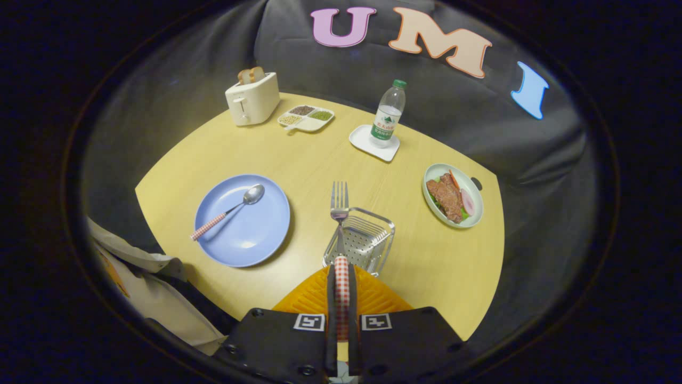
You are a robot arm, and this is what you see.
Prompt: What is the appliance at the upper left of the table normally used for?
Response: It is normally used for toasting slices of bread.

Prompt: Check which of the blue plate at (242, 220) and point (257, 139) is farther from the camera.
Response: point (257, 139)

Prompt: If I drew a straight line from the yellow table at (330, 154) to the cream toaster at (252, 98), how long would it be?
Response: about 0.317 meters

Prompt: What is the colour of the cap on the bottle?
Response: The cap is green.

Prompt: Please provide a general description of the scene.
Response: A wide-angle view shows a gripper holding a fork above a table set with various dishes, a metal basket, a bottle and a toaster. Dark fabric surrounds the table, and large decorative letters are displayed on it.

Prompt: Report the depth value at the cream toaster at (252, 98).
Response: about 0.372 meters

